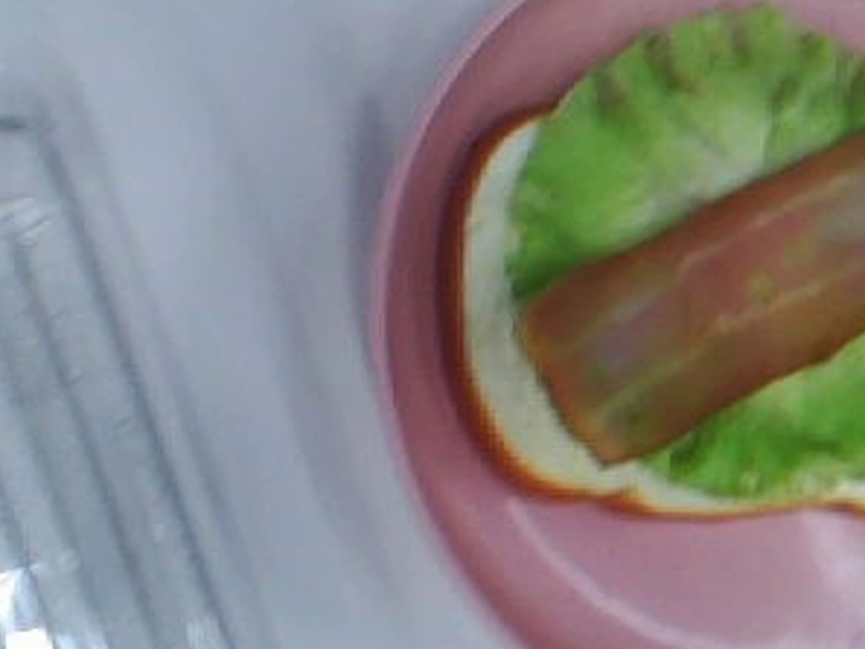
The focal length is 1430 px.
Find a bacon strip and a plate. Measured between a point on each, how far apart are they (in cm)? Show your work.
Bacon strip: at (653, 336), depth ~ 32.4 cm
Plate: at (732, 635), depth ~ 35.3 cm
Offset in the image plane ~ 7.6 cm
Depth offset = 35.3 - 32.4 = 2.9 cm
Distance = sqrt(offset in the image plane**2 + depth offset**2) = sqrt(7.6**2 + 2.9**2) = 8.1 cm
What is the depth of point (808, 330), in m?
0.33
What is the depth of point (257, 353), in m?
0.34
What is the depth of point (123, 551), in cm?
33.1
